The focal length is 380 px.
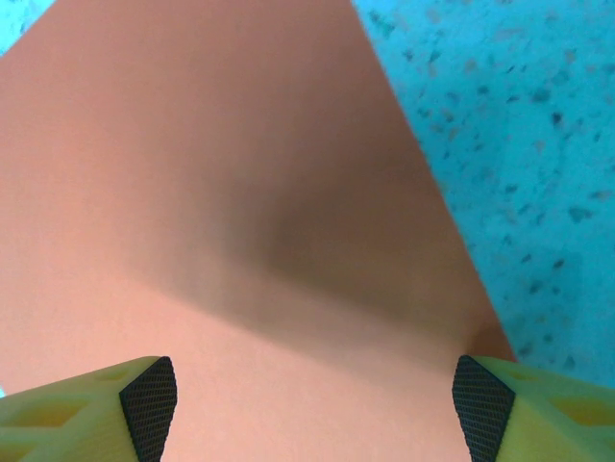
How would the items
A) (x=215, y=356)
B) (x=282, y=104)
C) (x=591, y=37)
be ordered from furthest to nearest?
(x=215, y=356), (x=282, y=104), (x=591, y=37)

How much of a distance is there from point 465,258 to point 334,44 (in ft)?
0.19

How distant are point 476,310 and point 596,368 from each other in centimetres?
3.0

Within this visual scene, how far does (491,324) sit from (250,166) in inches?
2.88

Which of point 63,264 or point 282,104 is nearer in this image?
point 282,104

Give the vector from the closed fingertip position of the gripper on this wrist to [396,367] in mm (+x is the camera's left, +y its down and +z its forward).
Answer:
(-22, 1, 9)

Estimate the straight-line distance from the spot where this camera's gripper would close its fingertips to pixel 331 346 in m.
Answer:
0.01

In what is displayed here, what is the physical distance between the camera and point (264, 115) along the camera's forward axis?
0.10 m

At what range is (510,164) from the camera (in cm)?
8.2

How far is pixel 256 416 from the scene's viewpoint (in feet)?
0.40

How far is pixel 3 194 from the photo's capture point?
129 mm

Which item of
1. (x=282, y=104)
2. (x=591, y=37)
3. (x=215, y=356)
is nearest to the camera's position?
(x=591, y=37)

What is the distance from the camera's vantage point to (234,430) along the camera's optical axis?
0.410 feet

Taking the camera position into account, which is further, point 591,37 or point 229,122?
point 229,122

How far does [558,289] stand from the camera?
86 mm

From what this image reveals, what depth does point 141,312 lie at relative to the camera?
0.12 m

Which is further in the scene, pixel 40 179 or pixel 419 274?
pixel 40 179

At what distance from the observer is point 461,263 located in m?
0.09

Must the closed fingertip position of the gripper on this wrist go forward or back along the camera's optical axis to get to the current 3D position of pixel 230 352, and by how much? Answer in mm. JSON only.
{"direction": "forward", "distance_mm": 24}

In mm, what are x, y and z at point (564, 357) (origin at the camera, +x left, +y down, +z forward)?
(-61, 29, 89)

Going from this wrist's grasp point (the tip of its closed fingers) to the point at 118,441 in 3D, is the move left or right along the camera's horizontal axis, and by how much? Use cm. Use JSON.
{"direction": "left", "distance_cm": 3.6}

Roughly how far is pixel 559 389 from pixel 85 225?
0.14 meters

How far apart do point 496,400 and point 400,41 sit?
3.05 inches

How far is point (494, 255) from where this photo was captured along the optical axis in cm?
8.8

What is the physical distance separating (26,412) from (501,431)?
3.42 inches

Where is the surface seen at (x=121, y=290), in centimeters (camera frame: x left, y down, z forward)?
(6.2, 1.8, 12.4)

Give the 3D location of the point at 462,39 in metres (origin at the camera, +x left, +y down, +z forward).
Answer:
(-0.033, -0.041, 0.079)
